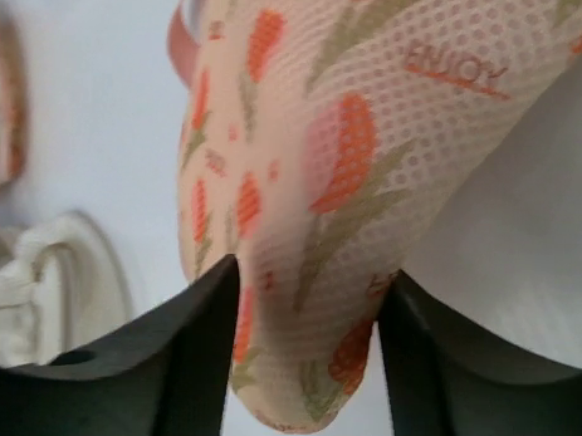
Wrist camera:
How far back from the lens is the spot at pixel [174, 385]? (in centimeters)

8.2 centimeters

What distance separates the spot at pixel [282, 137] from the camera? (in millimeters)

130 millimeters

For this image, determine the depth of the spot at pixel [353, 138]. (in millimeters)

113 millimeters

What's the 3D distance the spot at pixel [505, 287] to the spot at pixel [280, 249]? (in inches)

3.3 inches

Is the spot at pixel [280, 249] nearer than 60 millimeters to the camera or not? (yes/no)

No

